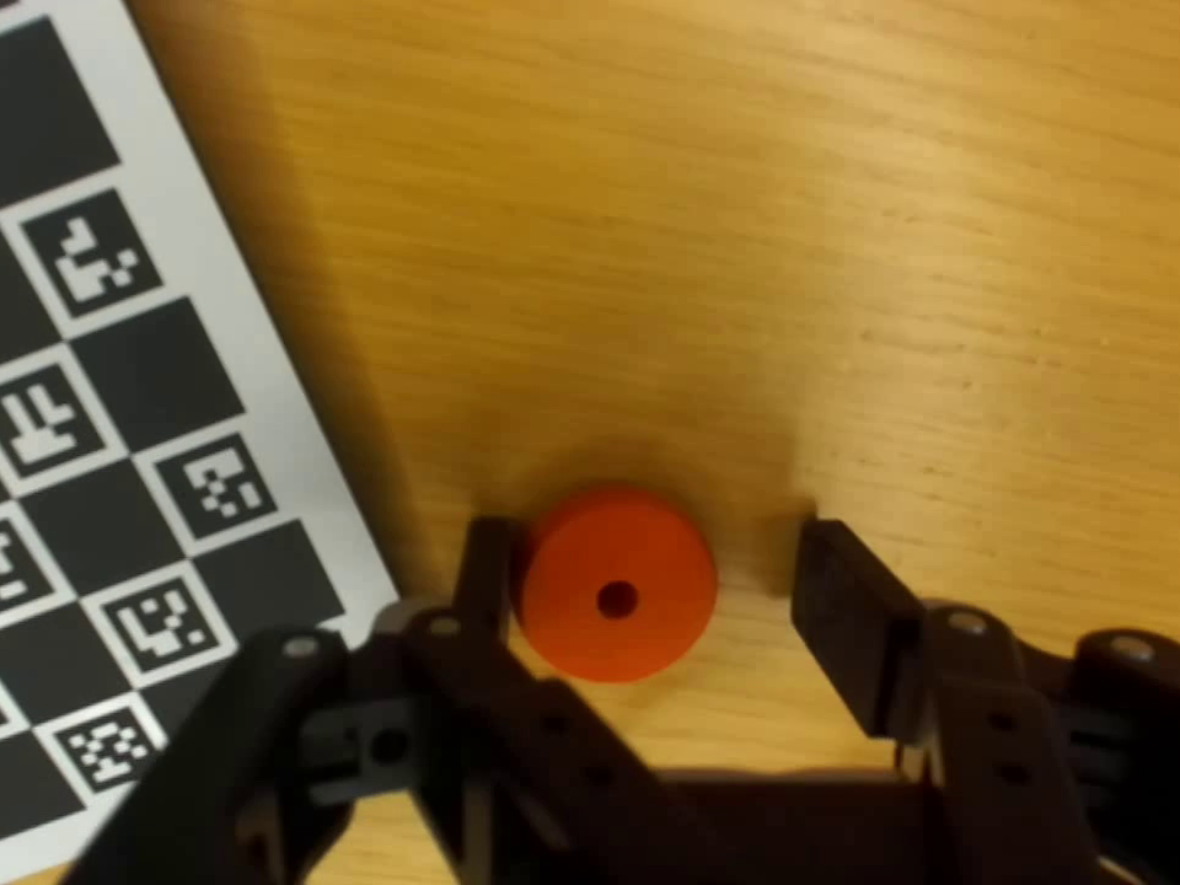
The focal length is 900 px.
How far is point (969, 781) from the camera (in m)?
0.087
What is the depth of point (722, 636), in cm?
17.7
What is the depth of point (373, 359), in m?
0.155
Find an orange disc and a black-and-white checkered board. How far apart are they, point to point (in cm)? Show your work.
Orange disc: at (618, 579), depth ≈ 16.1 cm
Black-and-white checkered board: at (28, 502), depth ≈ 14.6 cm
Difference across the image ≈ 9.8 cm
Depth difference = 16.1 - 14.6 = 1.5 cm
Straight-line distance = √(difference across the image² + depth difference²) = √(9.8² + 1.5²) = 9.9 cm
